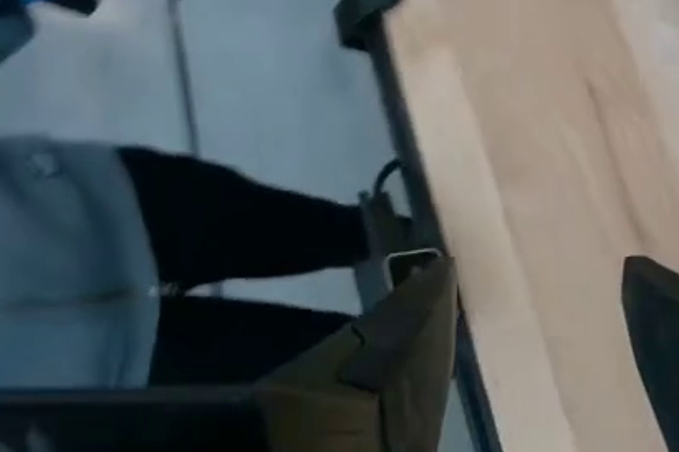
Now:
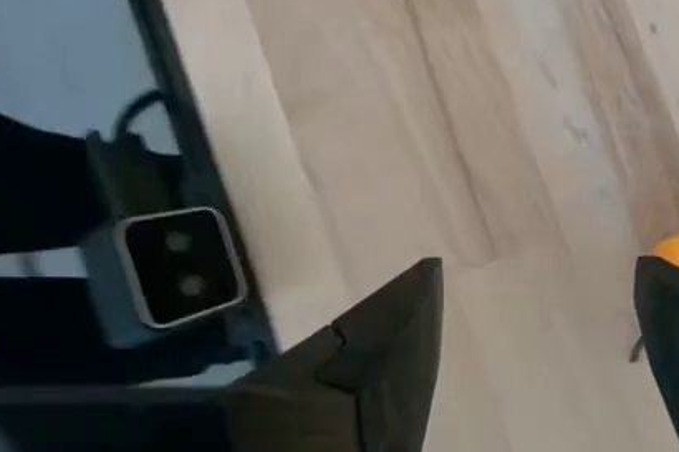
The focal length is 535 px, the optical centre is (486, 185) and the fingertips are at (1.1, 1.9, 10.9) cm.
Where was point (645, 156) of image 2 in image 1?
out of view
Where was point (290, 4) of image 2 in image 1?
[503, 102]
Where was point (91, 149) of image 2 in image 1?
[363, 206]
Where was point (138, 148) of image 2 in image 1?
[387, 203]
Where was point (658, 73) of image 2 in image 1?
out of view
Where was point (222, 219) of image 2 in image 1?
[441, 257]
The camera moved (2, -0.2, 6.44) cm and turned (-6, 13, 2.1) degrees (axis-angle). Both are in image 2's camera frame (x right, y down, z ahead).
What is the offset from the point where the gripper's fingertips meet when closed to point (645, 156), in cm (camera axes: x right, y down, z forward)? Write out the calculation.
Same point in image 1: out of view, so can't triangulate
Depth ~ 16.9 cm
Right of the camera = (x - centre x) * depth / focal length = (645 - 486) * 16.9 / 535 = 5.0 cm
Down from the camera = (y - centre y) * depth / focal length = (156 - 185) * 16.9 / 535 = -0.9 cm
From the fingertips = (right, down, depth) - fingertips = (5.0, -0.9, 16.9) - (1.1, 1.9, 10.9) = (3.9, -2.8, 6.0) cm
Would closing now pinch that exact spot? no
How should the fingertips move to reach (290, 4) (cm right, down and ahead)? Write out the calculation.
Same point in image 1: (503, 102)
Lens distortion: small
With the camera's turn undone = (503, 102) rotated by (6, -13, -2.1) degrees = (375, 43)
Parallax in x = 375 - 290 = 85 px
Pixels from centre = 375 - 486 = -111 px
Depth = (focal length * move right - pixels from centre * move ahead) / parallax = (535 * 2 - (-111) * 6.44) / 85 = (1070 - (-714.84)) / 85 = 1784.84 / 85 = 21.0 cm
Right of the camera = (x - centre x) * depth / focal length = (290 - 486) * 21.0 / 535 = -7.7 cm
Down from the camera = (y - centre y) * depth / focal length = (4 - 185) * 21.0 / 535 = -7.1 cm
From the fingertips = (right, down, depth) - fingertips = (-7.7, -7.1, 21.0) - (1.1, 1.9, 10.9) = (-8.8, -9.0, 10.1) cm
Would closing now pinch that exact spot? no
